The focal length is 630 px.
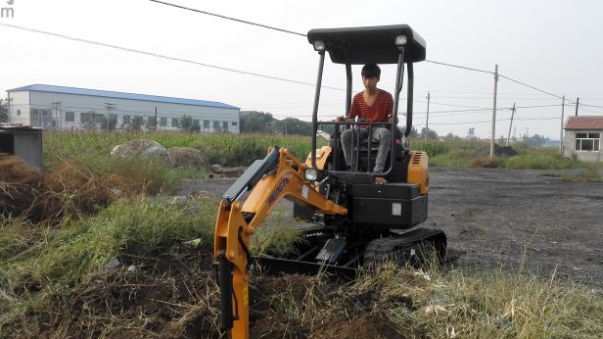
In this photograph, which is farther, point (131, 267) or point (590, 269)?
point (590, 269)

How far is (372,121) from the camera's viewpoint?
6245 millimetres

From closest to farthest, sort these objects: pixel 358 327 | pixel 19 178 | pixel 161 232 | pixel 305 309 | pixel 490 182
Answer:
1. pixel 358 327
2. pixel 305 309
3. pixel 161 232
4. pixel 19 178
5. pixel 490 182

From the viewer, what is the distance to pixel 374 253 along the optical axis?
5570 millimetres

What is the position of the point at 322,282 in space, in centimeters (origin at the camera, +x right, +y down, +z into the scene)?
(16, 87, 479)

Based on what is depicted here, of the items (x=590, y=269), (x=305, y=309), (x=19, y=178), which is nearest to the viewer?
(x=305, y=309)

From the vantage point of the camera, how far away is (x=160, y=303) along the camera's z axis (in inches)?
182

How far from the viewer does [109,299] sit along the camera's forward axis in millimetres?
4697

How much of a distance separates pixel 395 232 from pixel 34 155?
721cm

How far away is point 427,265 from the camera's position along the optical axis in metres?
5.93

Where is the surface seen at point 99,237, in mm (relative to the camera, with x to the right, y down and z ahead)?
(-1819, 612, 5601)

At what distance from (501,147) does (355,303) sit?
40.2 meters

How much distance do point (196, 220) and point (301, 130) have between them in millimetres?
37156

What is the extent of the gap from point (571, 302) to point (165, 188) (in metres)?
9.48

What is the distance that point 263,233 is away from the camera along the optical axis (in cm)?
620

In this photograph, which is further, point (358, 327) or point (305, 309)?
point (305, 309)

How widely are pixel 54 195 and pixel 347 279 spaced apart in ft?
14.9

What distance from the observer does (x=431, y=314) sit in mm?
4119

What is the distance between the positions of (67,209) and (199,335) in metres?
4.23

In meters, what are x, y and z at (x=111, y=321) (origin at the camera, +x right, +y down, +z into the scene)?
(-1.35, 1.08, 4.38)

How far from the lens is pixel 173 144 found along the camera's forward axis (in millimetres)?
24995

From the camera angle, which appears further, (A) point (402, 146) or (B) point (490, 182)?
(B) point (490, 182)

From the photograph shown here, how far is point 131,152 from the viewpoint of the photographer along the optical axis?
1763cm
